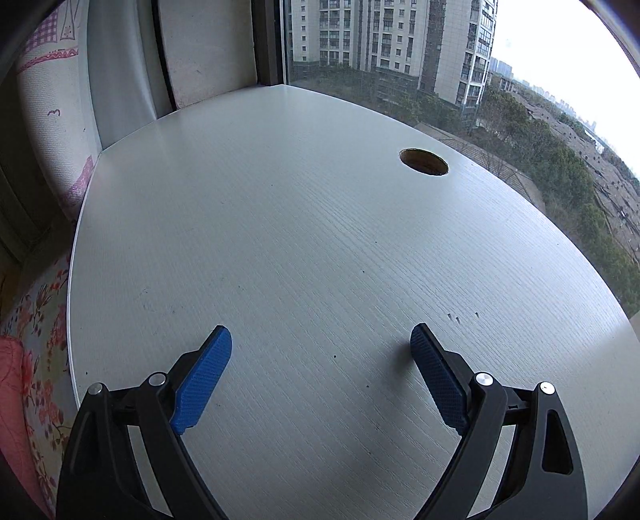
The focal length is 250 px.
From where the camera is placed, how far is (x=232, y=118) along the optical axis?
12.56 inches

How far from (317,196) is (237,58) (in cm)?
51.1

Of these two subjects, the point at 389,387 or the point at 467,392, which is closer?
the point at 467,392

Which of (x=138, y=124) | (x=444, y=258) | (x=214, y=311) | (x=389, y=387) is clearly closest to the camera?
(x=389, y=387)

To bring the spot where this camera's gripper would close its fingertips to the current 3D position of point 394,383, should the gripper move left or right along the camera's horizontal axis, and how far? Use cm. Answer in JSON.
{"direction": "right", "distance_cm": 3.4}

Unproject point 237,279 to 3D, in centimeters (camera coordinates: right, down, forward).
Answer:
(-5.1, 0.9, 14.4)

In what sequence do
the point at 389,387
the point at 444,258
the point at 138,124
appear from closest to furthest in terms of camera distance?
the point at 389,387
the point at 444,258
the point at 138,124

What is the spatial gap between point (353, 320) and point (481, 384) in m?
0.075

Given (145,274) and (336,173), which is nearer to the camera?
(145,274)

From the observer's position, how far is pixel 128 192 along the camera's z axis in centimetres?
21.6

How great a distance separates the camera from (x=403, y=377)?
108 mm

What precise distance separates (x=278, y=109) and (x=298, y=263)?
29.9cm

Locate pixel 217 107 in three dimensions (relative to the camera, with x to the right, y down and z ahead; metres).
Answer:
(-0.197, -0.295, 0.370)

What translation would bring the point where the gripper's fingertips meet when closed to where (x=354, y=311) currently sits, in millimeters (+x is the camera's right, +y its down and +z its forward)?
(16, -11, 1)

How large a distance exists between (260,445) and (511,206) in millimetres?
277

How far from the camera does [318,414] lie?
0.098m

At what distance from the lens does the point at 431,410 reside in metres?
0.097

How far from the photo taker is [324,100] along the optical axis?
1.142 feet

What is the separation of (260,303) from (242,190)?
0.110 m

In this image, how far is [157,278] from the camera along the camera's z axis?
144 mm

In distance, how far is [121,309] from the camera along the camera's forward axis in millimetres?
128

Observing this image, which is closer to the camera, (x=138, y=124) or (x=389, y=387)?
(x=389, y=387)

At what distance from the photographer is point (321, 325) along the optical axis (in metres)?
0.126

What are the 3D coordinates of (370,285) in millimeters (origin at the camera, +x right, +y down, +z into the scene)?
(28, 12, 140)

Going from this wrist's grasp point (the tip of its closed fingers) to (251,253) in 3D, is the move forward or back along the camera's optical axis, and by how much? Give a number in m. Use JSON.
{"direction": "forward", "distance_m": 0.026}

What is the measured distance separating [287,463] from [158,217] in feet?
0.689

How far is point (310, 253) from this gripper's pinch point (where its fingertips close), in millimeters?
51
